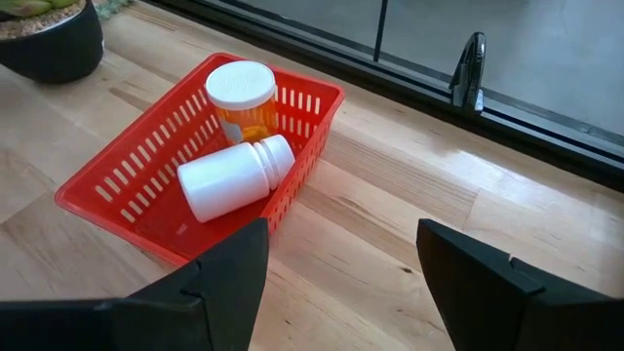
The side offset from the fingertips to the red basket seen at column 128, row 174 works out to 13 centimeters left.
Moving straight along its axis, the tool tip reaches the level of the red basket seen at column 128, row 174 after 9 centimeters.
